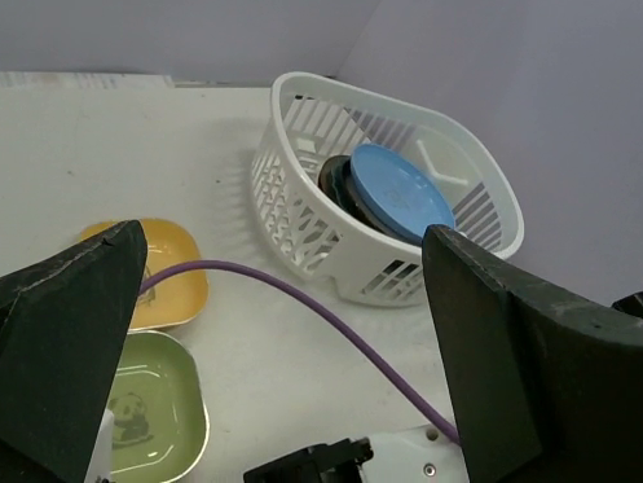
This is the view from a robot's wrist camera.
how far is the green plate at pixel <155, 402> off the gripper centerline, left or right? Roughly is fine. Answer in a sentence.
Measured sideways from the fingers, the position of the green plate at pixel <155, 402> is 5in to the left.

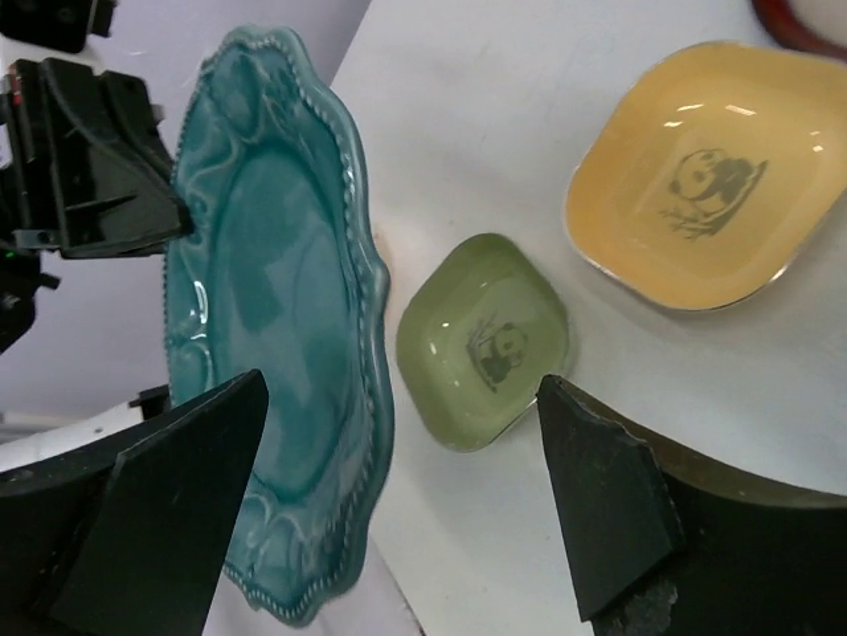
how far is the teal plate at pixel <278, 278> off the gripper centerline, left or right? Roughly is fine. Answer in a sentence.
Measured sideways from the fingers, the position of the teal plate at pixel <278, 278> is 2in to the left.

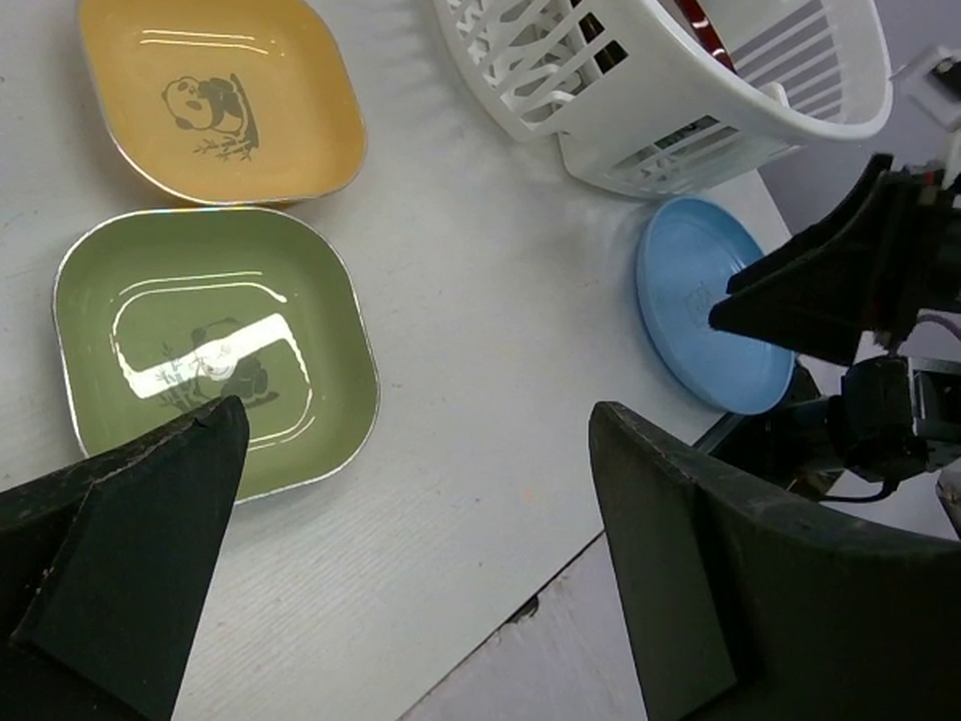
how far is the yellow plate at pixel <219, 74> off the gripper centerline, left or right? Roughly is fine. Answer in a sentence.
Measured sideways from the fingers, the position of the yellow plate at pixel <219, 74> is 5in to the left.

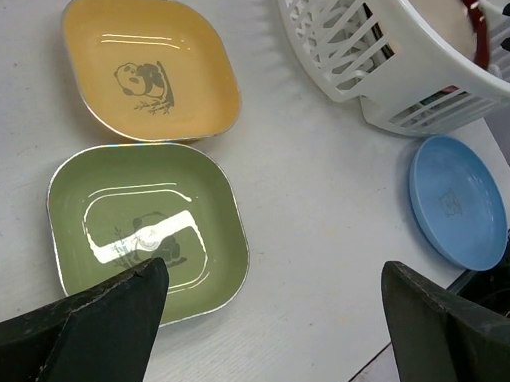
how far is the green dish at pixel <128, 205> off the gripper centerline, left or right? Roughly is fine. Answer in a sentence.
Measured sideways from the fingers, the position of the green dish at pixel <128, 205> is 5in to the left.

